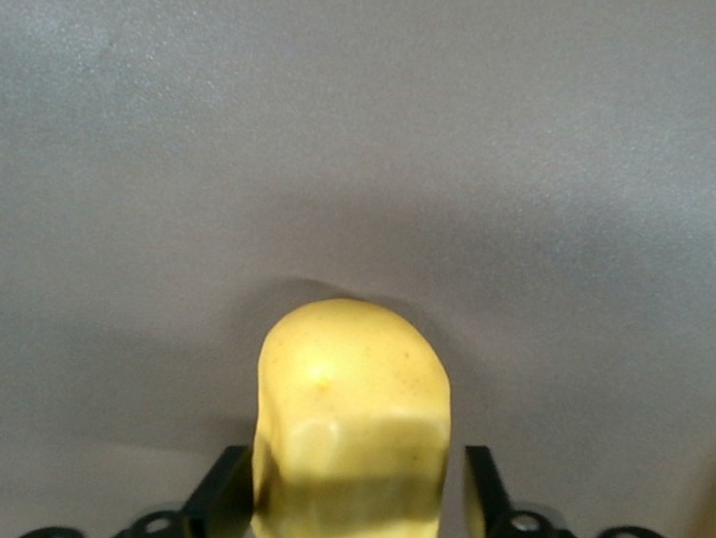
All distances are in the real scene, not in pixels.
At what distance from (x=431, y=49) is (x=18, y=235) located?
0.127 meters

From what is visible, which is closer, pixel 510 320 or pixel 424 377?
pixel 424 377

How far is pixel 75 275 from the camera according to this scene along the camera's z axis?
16.1 centimetres

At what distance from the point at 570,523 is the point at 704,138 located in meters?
0.134

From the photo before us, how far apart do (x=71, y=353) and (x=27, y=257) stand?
1.20 inches

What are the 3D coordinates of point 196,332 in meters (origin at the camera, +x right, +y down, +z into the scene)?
(-0.048, 0.019, 0.165)

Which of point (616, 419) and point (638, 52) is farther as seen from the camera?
point (616, 419)

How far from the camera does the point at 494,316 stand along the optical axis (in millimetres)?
165

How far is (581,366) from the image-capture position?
168 millimetres

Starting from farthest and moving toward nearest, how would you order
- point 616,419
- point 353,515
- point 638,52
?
point 616,419 → point 638,52 → point 353,515

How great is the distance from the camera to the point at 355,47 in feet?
0.487

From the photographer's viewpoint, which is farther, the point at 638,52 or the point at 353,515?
the point at 638,52

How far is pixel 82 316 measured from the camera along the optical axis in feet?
0.537

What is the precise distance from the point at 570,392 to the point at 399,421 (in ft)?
0.240

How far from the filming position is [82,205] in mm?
157

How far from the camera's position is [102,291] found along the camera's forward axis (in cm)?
16.2

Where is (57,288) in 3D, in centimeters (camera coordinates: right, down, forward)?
(-8.7, 0.6, 16.2)

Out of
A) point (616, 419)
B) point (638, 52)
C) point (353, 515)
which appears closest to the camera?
point (353, 515)

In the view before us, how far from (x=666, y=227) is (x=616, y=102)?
41 mm

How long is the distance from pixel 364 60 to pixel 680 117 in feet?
0.305

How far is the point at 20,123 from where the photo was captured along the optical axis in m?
0.152

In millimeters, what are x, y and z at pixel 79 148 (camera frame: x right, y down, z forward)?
(-76, -33, 154)

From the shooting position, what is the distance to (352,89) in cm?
15.1
